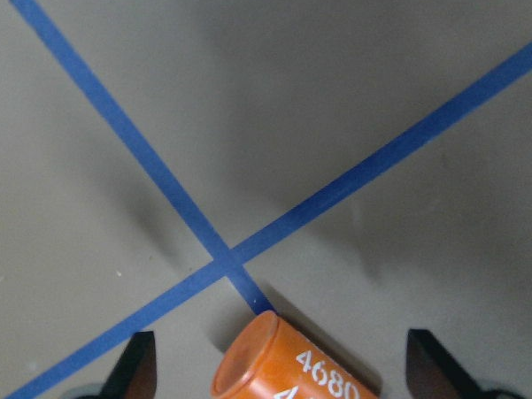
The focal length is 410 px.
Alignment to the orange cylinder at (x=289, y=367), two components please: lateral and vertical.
right: 0.1 inches and down: 0.7 inches

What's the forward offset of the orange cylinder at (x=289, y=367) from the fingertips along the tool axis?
0.3 inches

